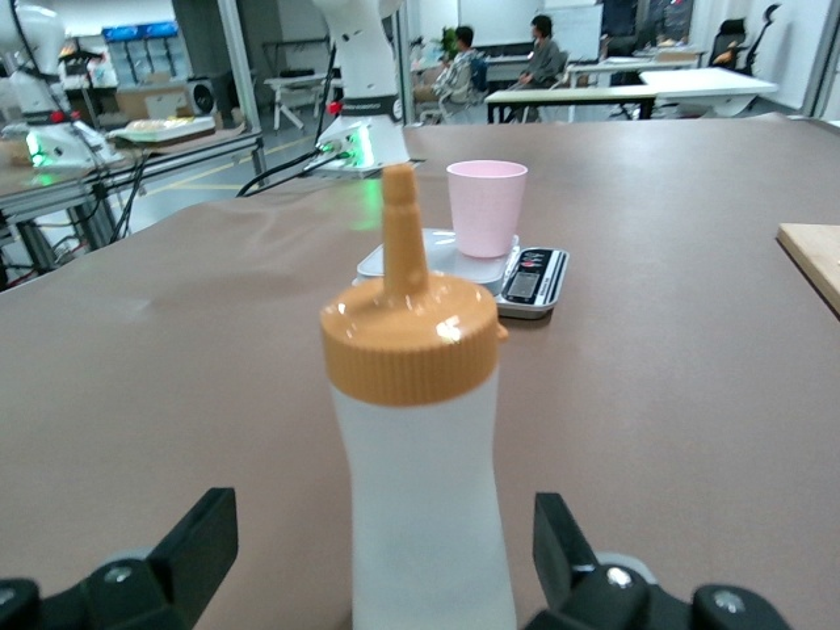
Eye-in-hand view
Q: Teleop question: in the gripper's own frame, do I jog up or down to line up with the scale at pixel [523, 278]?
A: up
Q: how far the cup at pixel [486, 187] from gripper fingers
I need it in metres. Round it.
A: about 0.35 m
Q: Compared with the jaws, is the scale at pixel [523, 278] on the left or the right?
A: right
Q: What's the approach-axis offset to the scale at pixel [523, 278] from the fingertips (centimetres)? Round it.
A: about 34 cm
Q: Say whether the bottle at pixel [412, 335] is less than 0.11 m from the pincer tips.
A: yes
